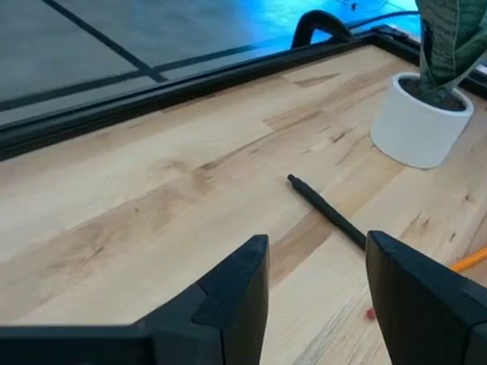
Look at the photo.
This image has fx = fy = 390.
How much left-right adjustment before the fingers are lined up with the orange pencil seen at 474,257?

right: 0.16 metres

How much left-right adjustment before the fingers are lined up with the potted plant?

right: 0.14 metres

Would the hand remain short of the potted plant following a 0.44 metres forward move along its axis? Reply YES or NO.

NO

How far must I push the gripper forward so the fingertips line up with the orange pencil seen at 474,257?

0.21 metres

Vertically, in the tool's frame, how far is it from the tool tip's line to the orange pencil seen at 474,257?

down: 0.13 metres

